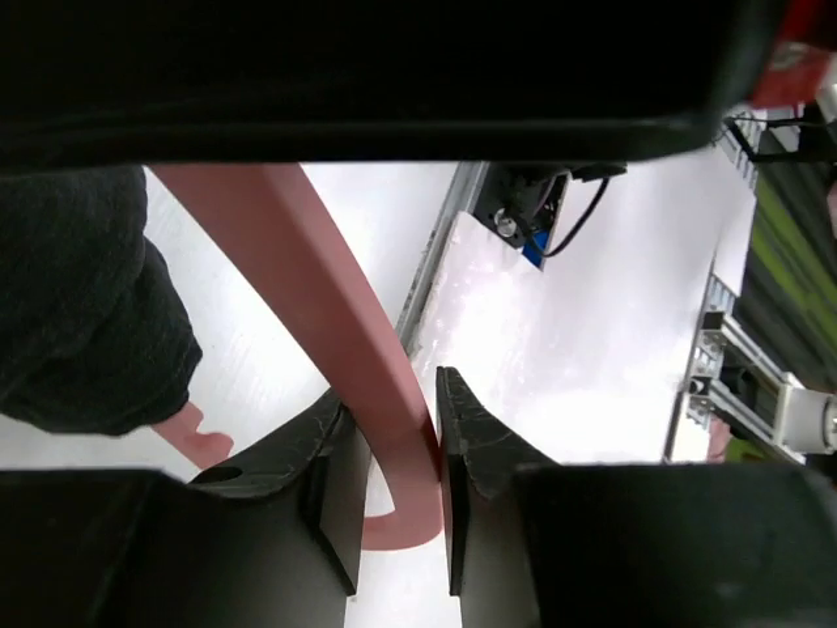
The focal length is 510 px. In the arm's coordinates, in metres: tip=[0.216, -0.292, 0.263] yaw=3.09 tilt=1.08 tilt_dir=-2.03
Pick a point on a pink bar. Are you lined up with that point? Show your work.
Pink bar: pixel (266, 216)
Spot straight below the gripper: (199, 363)
Gap right in the image ≈ -0.058 m (measured in the arm's xy plane; from this camera angle, the point appears right of the landing spot)
Gap up in the image ≈ 0.027 m
Image right, in the arm's axes = (cos(yaw), sin(yaw)) = (cos(3.09), sin(3.09)) = (-0.999, 0.052)
Image up, in the arm's axes = (-sin(yaw), cos(yaw)) = (-0.052, -0.999)
Move = gap right * image right + gap up * image up = -0.058 * (-0.999, 0.052) + 0.027 * (-0.052, -0.999) = (0.057, -0.030) m
Goal = tip + move = (0.216, -0.292) + (0.057, -0.030) = (0.273, -0.322) m
Distance to move = sqrt(0.057^2 + (-0.030)^2) = 0.064 m
Lined up (within 0.02 m)? 0.064 >= 0.02, so no
